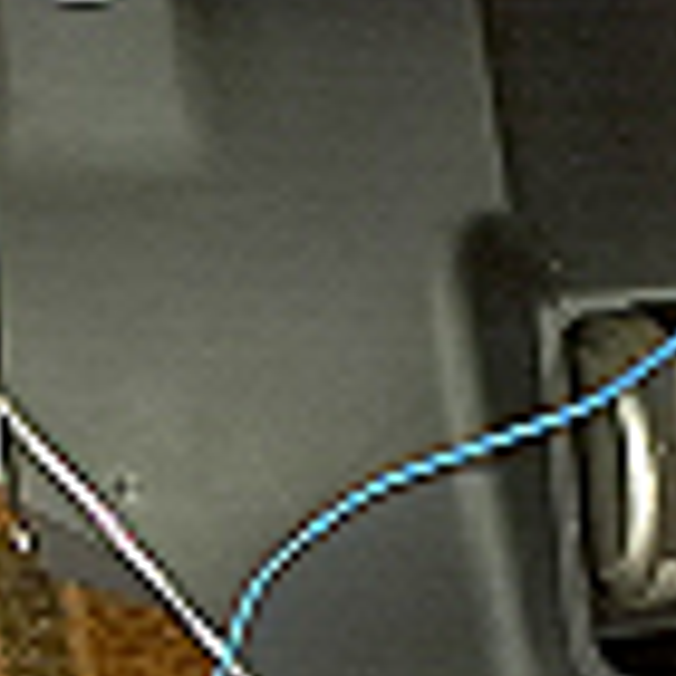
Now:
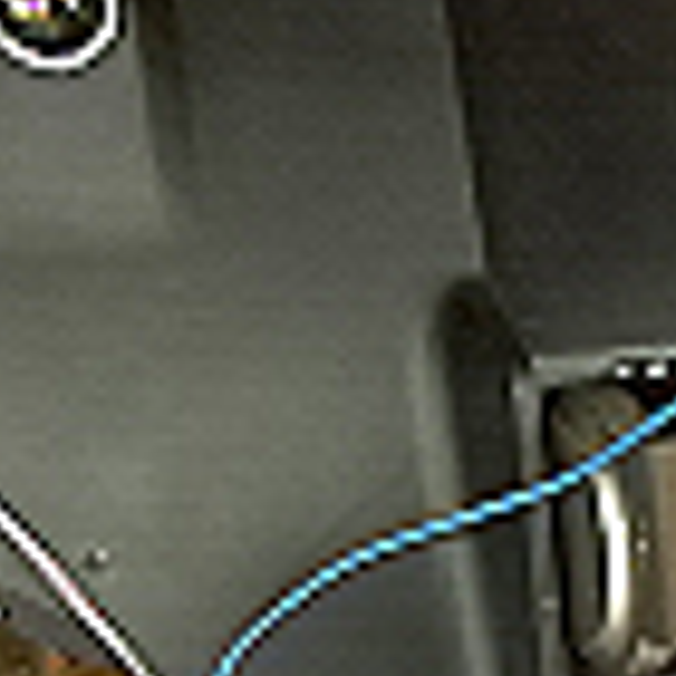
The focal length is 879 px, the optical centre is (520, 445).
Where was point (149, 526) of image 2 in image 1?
[179, 452]
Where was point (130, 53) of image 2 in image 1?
out of view
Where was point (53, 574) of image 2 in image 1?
[82, 496]
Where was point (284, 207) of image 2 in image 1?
[309, 140]
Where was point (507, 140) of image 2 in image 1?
[528, 80]
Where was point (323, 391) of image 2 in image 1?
[348, 322]
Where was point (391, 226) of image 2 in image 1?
[414, 161]
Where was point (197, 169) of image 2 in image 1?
[223, 101]
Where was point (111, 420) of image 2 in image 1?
[140, 347]
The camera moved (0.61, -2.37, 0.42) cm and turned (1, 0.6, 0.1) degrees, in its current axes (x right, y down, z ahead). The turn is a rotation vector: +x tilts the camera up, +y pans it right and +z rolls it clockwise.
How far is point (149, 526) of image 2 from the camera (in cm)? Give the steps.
Same point in image 1: (179, 452)
Lens distortion: small
Corrected for the turn = (179, 452) rotated by (-1, -0.6, -0.1) degrees = (168, 468)
Shift in y = 468 - 526 = -58 px
Pixels from centre = 468 - 445 = 23 px
Depth = (focal length · move down - pixels from centre · move ahead) / shift = (879 · (-2.37) - 23 · 0.42) / (-58) = (-2083.23 - 9.66) / (-58) = -2092.89 / (-58) = 36.1 cm
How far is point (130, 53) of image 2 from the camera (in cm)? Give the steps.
Same point in image 1: out of view, so can't triangulate
Estimated depth ≈ 37.4 cm
